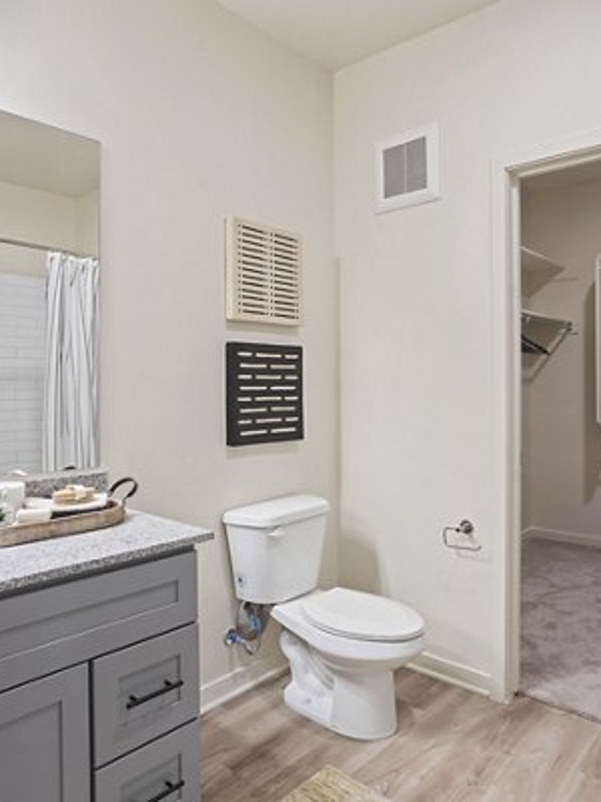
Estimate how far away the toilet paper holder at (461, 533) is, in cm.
247.7
